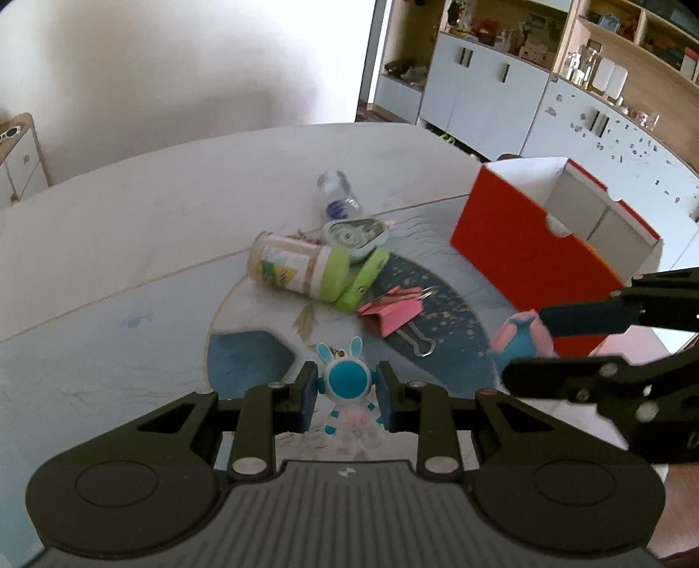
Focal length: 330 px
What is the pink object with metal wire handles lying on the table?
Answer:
A binder clip.
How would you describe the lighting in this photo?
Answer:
The scene is lit by soft, fairly bright indoor light.
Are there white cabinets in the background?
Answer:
Yes, there are.
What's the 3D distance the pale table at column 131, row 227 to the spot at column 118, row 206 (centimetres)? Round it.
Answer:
6 cm
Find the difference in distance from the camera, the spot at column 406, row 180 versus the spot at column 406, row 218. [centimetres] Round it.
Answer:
6 cm
